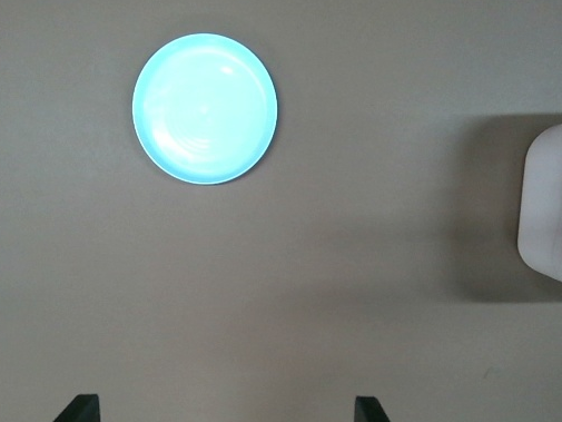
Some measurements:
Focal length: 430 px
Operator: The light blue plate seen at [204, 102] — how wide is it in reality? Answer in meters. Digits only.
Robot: 0.185
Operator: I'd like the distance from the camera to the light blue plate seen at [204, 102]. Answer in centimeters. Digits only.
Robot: 55.9
